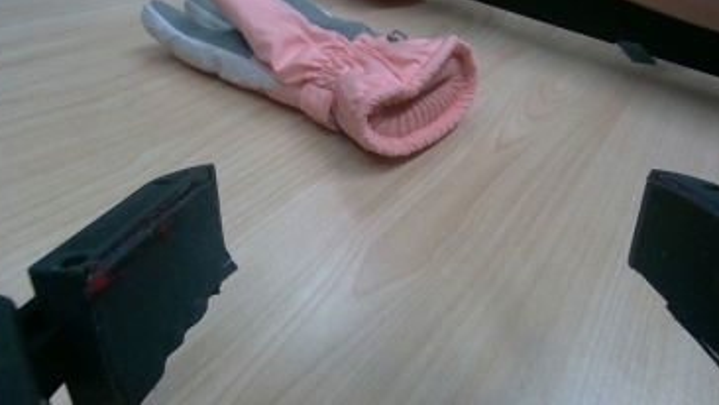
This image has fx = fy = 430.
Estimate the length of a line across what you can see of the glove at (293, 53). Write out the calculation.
Real size ~ 21.3 cm
Edge pixels: (147, 4), (465, 112)
Apparent size = sqrt((465 - 147)**2 + (112 - 4)**2) = 336 px
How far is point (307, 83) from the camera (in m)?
0.231
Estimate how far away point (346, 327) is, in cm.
14.7
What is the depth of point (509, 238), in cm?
18.9
